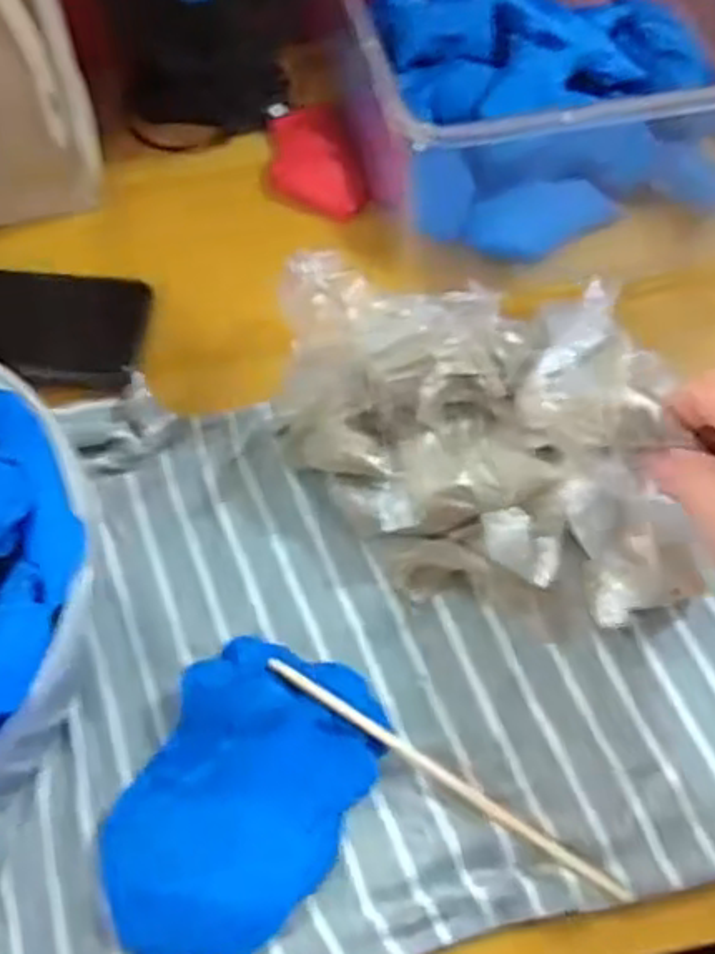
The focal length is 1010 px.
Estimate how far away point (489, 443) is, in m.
0.433
